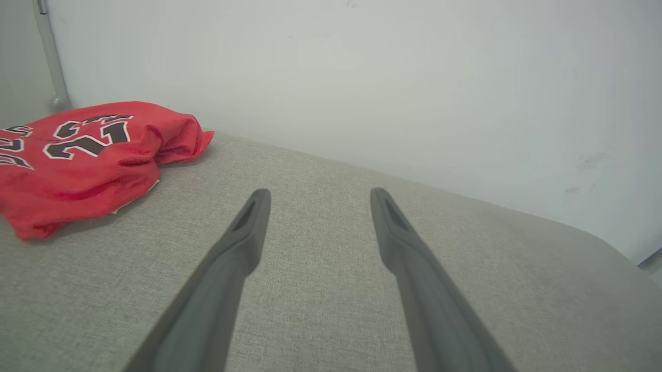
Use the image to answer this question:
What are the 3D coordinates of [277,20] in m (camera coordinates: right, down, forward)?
(-0.107, -0.327, 0.523)

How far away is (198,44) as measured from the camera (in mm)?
554

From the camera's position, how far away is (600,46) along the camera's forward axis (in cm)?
51.1

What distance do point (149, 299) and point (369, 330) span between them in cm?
18.0

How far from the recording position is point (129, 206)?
257 millimetres

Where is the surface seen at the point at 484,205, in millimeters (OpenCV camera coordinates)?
(301, 55, 483)

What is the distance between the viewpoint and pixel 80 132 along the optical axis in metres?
0.279

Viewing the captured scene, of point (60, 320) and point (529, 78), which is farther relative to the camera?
point (529, 78)

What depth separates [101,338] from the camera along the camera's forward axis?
16.5 cm

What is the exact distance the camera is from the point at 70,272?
19.1 centimetres

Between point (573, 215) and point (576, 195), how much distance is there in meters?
0.081

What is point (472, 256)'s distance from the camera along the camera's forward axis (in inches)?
13.02

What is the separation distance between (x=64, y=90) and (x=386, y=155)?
33.53 inches

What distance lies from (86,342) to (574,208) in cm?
107.8

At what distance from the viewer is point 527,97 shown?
0.577 metres

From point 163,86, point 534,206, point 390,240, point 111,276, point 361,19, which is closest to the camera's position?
point 390,240

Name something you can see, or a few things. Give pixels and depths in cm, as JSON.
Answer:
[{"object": "garment", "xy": [88, 159], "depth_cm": 24.4}]

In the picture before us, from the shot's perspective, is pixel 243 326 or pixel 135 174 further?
pixel 135 174
